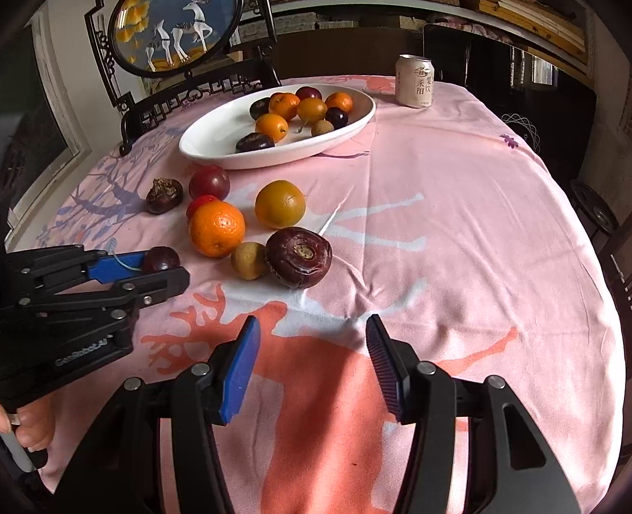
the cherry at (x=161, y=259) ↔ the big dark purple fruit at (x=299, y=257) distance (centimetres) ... 9.0
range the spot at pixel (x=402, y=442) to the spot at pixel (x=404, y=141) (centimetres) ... 28.2
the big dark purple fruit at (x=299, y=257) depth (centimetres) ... 14.2
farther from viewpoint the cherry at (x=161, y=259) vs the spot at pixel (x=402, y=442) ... cherry at (x=161, y=259)
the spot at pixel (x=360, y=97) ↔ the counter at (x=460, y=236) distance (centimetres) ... 24.4
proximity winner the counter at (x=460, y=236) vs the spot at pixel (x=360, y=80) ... counter at (x=460, y=236)
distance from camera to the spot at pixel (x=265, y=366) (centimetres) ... 12.4
